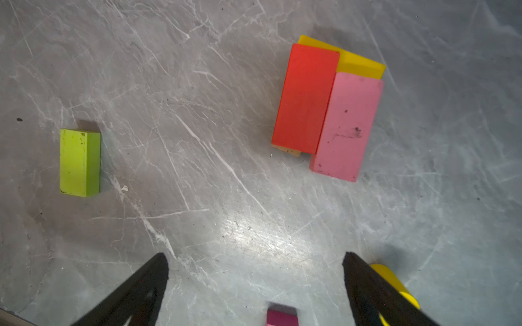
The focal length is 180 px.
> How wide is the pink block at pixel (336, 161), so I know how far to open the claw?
29 mm
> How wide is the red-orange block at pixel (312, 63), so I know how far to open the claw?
29 mm
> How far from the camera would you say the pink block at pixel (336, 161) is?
117 mm
